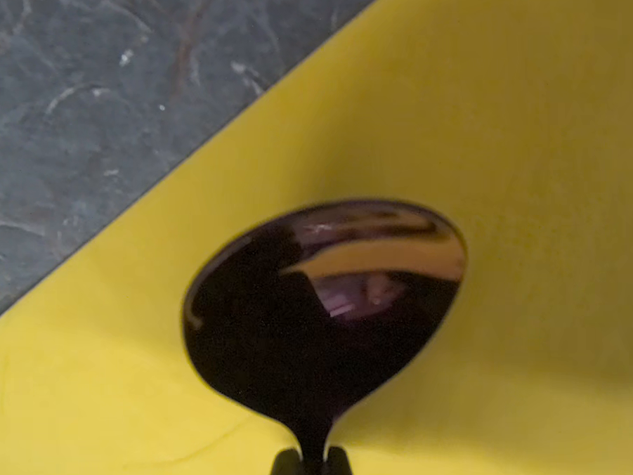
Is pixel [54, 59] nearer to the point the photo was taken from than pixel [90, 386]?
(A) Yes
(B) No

A

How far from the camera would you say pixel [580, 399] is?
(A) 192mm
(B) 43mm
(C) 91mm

C

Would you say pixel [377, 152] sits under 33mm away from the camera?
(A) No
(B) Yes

A

